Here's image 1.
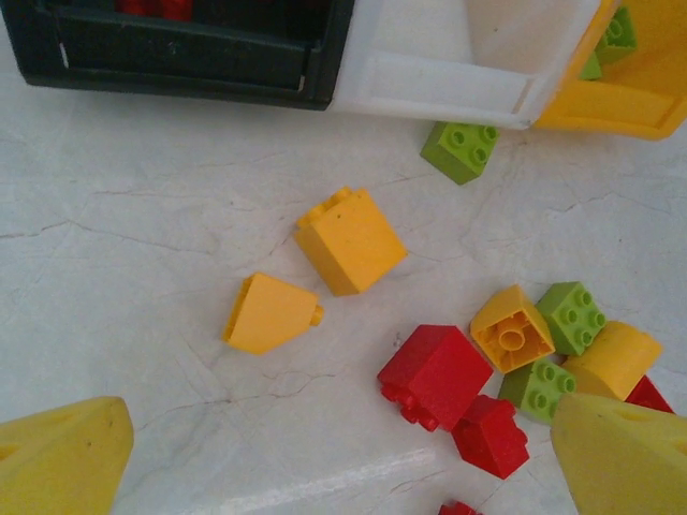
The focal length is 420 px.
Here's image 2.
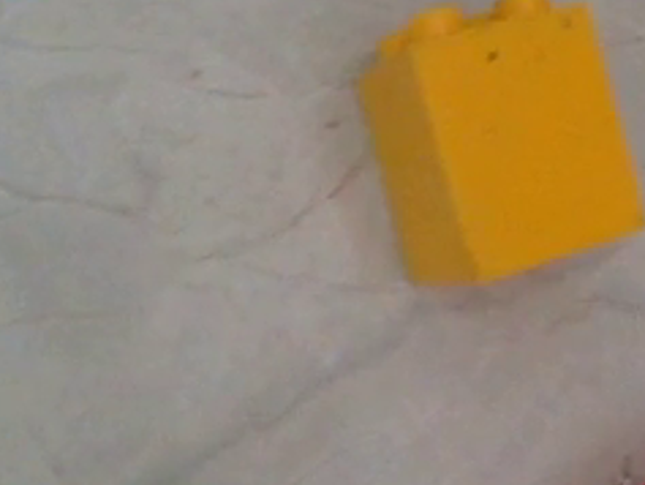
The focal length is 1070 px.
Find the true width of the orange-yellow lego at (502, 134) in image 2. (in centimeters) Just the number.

4

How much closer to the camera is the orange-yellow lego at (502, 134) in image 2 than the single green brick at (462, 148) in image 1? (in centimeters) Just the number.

7

